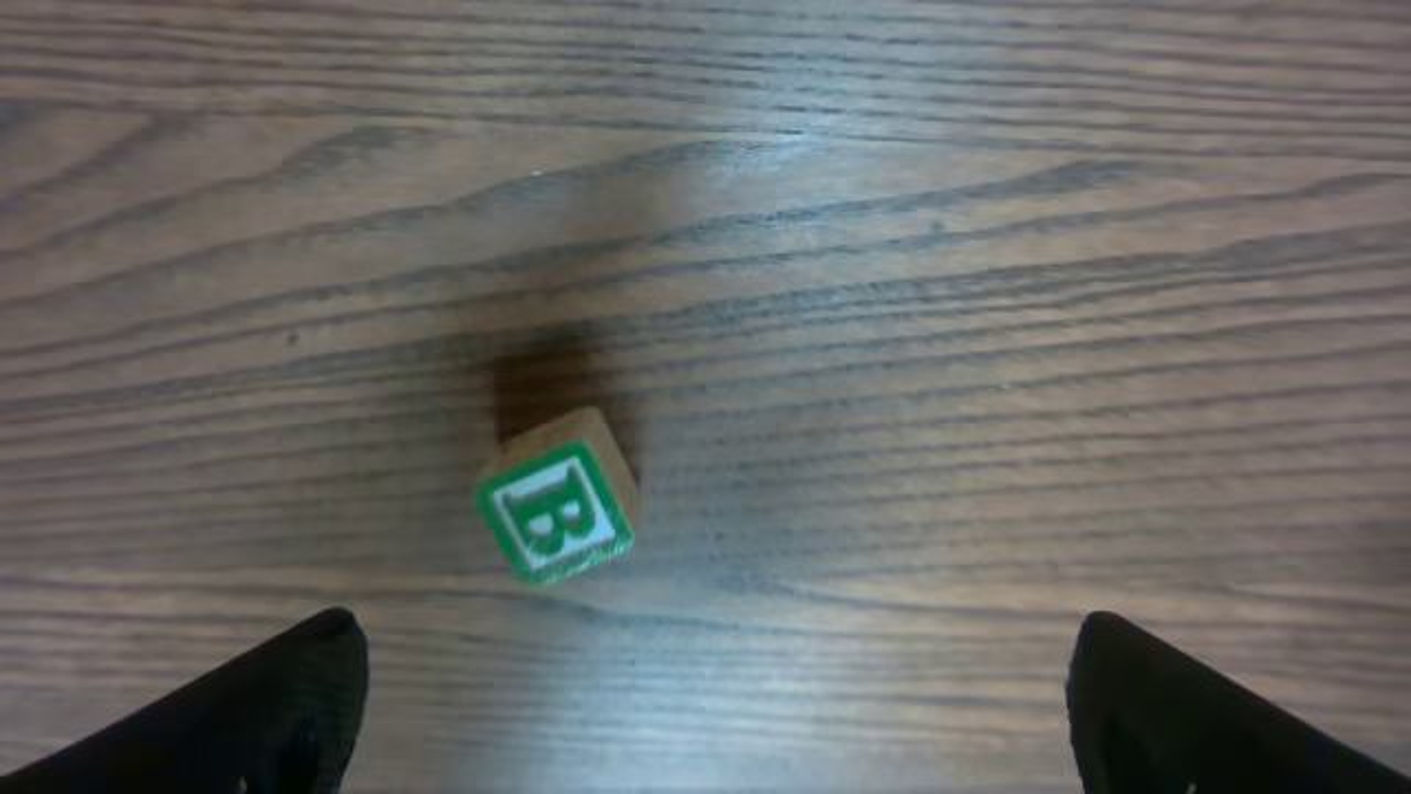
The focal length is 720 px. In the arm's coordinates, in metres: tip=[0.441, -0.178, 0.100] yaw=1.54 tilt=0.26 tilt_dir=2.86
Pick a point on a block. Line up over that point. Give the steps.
Block: pixel (556, 495)
Where the gripper would land: (680, 444)
Gap right in the picture ≈ -0.029 m
Gap up in the picture ≈ -0.004 m
Picture right, in the arm's axes = (cos(yaw), sin(yaw)) = (cos(1.54), sin(1.54)) = (0.031, 1.000)
Picture up, in the arm's axes = (-sin(yaw), cos(yaw)) = (-1.000, 0.031)
Move = gap right × picture right + gap up × picture up = -0.029 × (0.031, 1.000) + (-0.004) × (-1.000, 0.031) = (0.003, -0.029) m
Goal = tip + move = (0.441, -0.178) + (0.003, -0.029) = (0.444, -0.207) m
Length of the move = √(0.003² + (-0.029)²) = 0.029 m
Lined up to begin with (within 0.02 m)? 0.029 ≥ 0.02, so no
